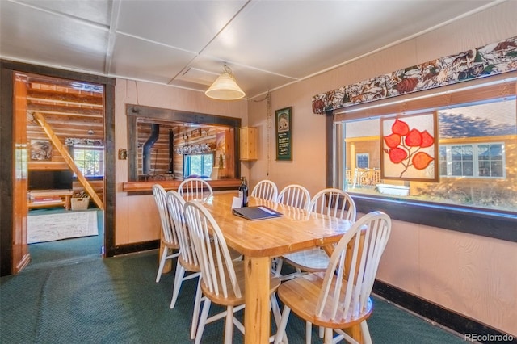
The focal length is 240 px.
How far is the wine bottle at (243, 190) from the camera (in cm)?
222.5
